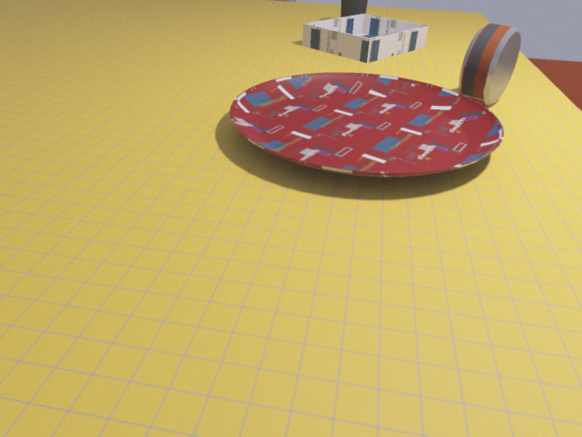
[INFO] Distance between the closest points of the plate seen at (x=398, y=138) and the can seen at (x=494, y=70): 0.013 m
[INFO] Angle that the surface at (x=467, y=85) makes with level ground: 69 deg
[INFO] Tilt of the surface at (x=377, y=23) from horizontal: 90 deg
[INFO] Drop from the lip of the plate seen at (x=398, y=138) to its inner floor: 0.016 m
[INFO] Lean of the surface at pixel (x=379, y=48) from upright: 0 deg
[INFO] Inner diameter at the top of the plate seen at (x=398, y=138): 0.254 m
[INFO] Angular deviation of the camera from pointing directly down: 56 deg
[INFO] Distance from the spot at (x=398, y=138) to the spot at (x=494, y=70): 0.147 m
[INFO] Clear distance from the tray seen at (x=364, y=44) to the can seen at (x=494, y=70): 0.171 m
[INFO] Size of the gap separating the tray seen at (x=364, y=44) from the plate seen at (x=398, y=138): 0.130 m
